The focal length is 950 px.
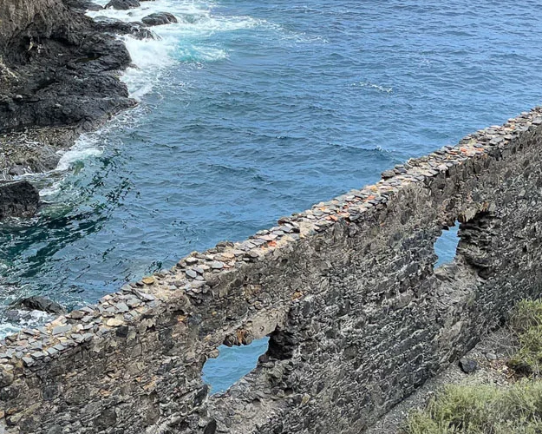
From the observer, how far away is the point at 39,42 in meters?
35.3

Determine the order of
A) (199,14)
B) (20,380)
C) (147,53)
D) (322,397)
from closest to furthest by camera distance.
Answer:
(20,380)
(322,397)
(147,53)
(199,14)

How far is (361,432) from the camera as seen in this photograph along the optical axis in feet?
39.8

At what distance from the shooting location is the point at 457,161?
1221 cm

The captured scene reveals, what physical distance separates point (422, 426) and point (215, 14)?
40.3 m

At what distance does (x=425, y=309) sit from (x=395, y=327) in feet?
2.24

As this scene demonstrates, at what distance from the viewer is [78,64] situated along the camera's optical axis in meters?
35.9

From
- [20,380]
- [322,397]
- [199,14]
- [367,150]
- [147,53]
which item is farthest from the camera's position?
[199,14]

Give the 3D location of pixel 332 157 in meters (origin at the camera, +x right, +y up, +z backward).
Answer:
(2.09, 2.04, -32.43)

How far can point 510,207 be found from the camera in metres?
13.7

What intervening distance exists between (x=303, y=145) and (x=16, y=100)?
10040 millimetres

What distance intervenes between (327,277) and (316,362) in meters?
1.06

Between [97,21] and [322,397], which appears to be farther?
[97,21]

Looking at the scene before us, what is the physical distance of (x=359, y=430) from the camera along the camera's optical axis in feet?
39.7

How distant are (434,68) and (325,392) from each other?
3341cm

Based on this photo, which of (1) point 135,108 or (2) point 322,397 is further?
(1) point 135,108

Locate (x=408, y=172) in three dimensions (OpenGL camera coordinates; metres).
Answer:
(1.72, 0.57, -11.96)

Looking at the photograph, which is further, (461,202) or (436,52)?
(436,52)

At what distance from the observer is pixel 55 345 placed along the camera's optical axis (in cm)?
804

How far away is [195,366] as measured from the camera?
30.9ft

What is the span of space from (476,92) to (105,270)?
69.5 feet

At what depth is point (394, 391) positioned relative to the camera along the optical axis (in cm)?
1255

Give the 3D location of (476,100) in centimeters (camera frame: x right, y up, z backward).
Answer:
(822, 471, -3833)
